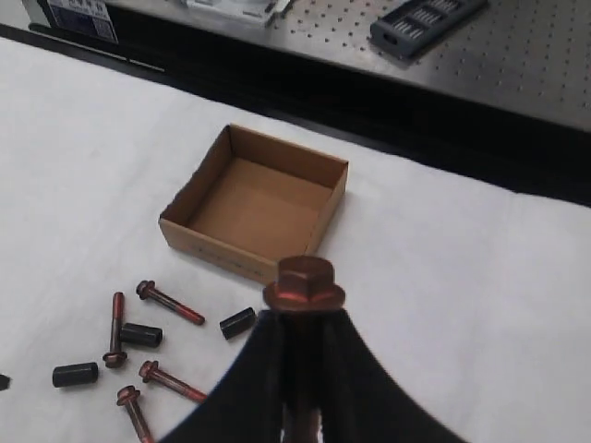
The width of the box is 161 mm.
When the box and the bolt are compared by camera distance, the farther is the box.
